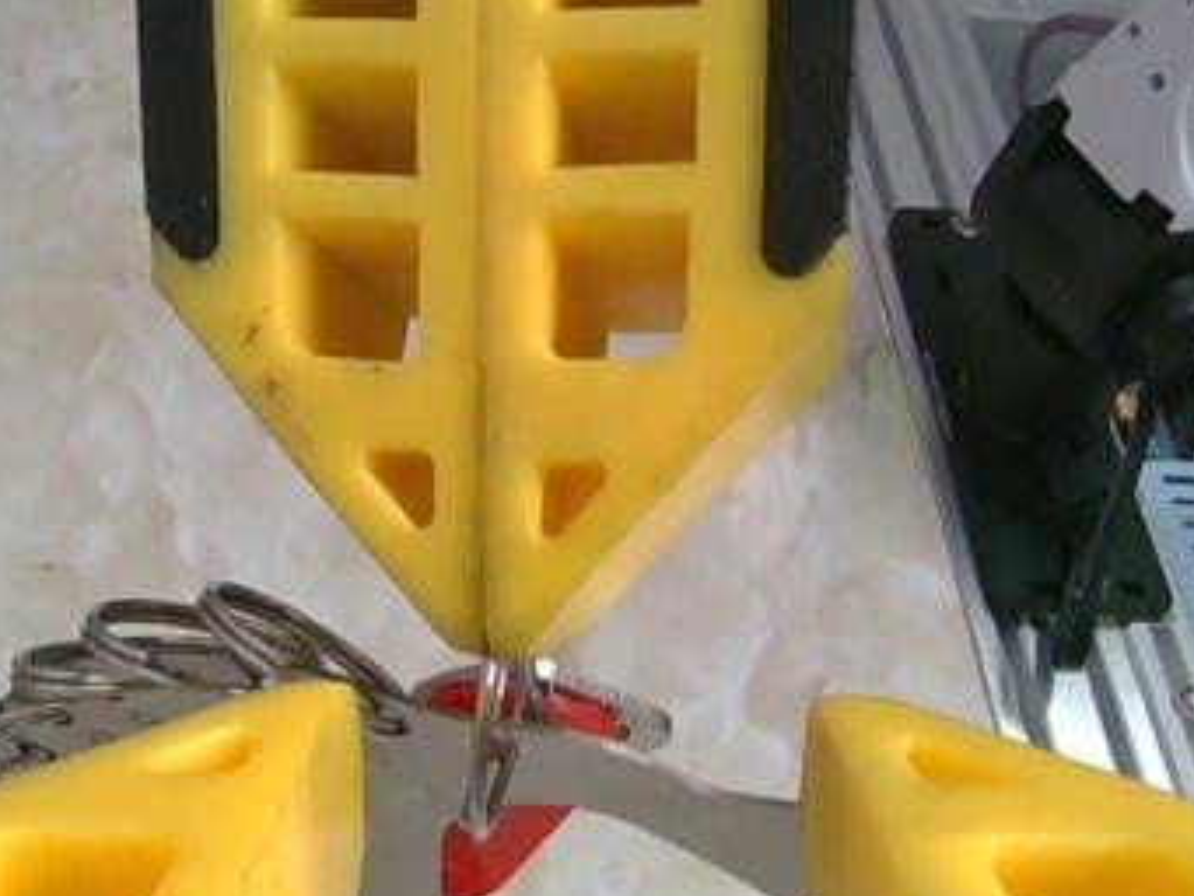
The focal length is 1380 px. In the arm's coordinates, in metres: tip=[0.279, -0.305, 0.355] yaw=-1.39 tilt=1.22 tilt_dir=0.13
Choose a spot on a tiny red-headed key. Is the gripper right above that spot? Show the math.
Tiny red-headed key: pixel (572, 712)
Where the gripper would land: below the picture
Error right in the picture ~ 0.003 m
Error up in the picture ~ 0.015 m
Picture right, in the arm's axes = (cos(yaw), sin(yaw)) = (cos(-1.39), sin(-1.39)) = (0.180, -0.984)
Picture up, in the arm's axes = (-sin(yaw), cos(yaw)) = (0.984, 0.180)
Move = error right * picture right + error up * picture up = 0.003 * (0.180, -0.984) + 0.015 * (0.984, 0.180) = (0.015, 0.000) m
Goal = tip + move = (0.279, -0.305) + (0.015, 0.000) = (0.294, -0.305) m
Length of the move = sqrt(0.015**2 + 0.000**2) = 0.015 m
Lined up (within 0.02 m)? 0.015 < 0.02, so yes
